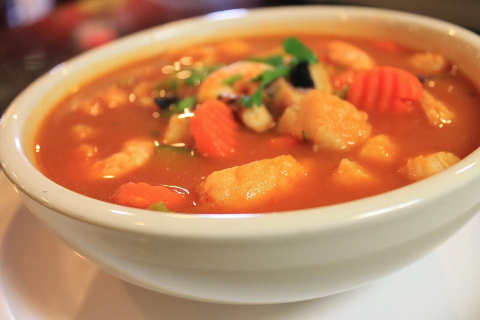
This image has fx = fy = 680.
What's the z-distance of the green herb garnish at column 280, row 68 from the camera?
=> About 0.301m.
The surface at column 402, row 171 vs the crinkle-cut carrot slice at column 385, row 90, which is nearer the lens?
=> The surface at column 402, row 171 is the nearer one.
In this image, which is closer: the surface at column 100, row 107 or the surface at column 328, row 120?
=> Closer: the surface at column 328, row 120
